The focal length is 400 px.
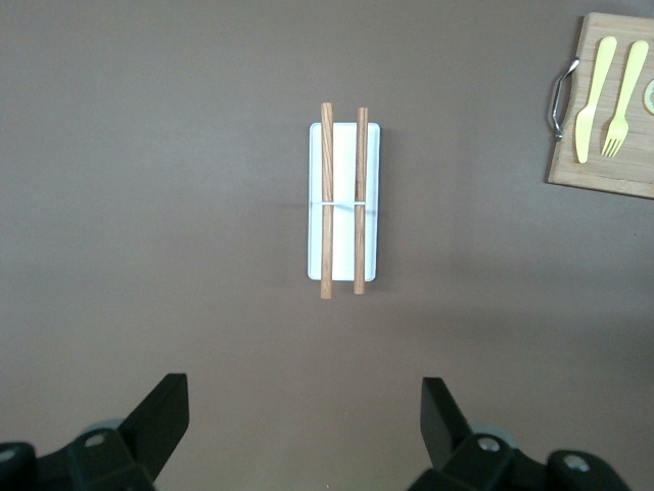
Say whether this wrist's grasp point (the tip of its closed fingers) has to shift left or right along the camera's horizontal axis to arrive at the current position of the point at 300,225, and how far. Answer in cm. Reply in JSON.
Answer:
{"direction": "left", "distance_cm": 3.6}

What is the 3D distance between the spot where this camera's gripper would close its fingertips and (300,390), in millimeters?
520

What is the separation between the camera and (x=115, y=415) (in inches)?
26.73

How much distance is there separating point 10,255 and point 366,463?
2.272ft

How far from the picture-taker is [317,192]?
59.2 centimetres

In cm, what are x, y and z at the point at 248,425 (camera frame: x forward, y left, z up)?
(66.6, 13.8, -29.6)

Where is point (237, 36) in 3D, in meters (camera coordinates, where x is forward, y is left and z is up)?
(0.600, 0.141, 0.326)

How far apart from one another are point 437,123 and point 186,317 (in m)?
0.505

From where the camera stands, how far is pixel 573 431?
0.633 meters

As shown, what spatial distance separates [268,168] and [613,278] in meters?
0.560

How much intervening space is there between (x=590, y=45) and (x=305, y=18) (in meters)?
0.413

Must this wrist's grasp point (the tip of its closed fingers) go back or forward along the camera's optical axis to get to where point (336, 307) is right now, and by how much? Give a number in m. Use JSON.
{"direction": "forward", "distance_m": 0.472}

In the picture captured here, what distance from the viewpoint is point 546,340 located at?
620 mm

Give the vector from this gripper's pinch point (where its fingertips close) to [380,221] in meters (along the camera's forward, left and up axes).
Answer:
(0.453, -0.089, 0.106)

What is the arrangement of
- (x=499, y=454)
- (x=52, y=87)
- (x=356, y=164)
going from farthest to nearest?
(x=52, y=87) → (x=356, y=164) → (x=499, y=454)

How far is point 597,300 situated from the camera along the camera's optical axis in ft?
1.998

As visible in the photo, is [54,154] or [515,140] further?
[54,154]

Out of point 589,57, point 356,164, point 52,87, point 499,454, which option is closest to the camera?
point 499,454

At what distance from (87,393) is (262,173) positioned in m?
0.486

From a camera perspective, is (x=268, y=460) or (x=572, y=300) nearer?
(x=572, y=300)

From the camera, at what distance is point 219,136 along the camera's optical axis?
618 mm

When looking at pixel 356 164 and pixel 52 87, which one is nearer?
pixel 356 164

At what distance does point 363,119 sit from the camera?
50.4 centimetres

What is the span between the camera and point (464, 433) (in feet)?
0.377

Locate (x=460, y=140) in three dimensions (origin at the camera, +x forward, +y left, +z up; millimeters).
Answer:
(597, -197, 165)

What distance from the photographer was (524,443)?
2.099 ft

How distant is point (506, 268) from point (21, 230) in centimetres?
79.0
